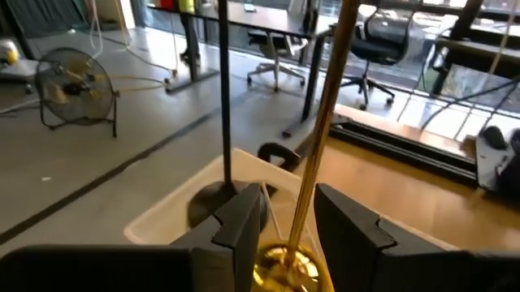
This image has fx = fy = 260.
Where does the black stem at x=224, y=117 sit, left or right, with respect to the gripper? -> left
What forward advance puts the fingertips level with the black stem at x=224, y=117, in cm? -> 7.8 cm
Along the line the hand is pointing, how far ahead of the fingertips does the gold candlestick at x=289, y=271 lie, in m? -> 0.035 m
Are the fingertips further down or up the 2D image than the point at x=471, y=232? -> up
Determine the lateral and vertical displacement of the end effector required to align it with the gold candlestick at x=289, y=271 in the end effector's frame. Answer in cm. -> right by 0.7 cm, down by 7.6 cm
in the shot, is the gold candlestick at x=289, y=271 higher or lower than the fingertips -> lower
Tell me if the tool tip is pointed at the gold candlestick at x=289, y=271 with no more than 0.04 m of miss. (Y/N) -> N
